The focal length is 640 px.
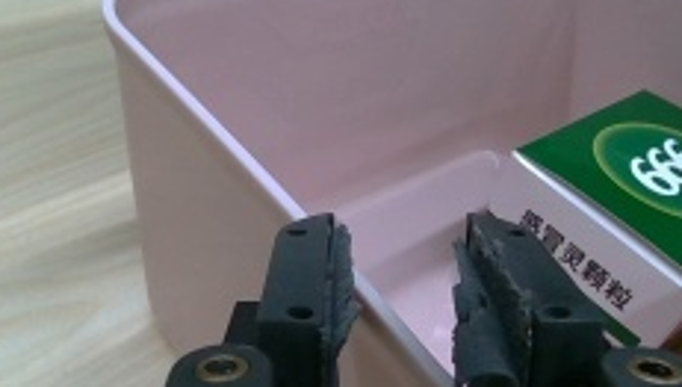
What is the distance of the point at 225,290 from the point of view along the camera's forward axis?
0.534 ft

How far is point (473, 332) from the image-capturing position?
8.5 cm

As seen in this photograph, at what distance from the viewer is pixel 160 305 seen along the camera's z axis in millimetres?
221

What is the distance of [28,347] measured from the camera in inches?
8.78

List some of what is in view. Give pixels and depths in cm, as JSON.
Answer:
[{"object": "green packet", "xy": [668, 181], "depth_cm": 21.7}]

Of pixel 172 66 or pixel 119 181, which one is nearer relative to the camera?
pixel 172 66

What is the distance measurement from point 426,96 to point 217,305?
0.147m

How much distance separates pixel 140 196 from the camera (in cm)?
19.0

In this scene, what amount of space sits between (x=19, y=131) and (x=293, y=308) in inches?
10.84

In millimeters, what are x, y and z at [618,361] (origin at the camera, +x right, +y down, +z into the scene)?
(31, 19, 69)

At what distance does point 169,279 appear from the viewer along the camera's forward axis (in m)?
0.200

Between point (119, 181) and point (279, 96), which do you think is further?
point (119, 181)

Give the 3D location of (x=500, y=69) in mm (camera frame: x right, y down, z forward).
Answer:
(73, -56, 295)

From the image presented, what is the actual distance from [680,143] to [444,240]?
0.103 metres

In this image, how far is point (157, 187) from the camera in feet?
0.574

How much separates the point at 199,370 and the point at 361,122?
205 mm

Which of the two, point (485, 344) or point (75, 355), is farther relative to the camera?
point (75, 355)

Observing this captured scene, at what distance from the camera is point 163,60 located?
0.188 m
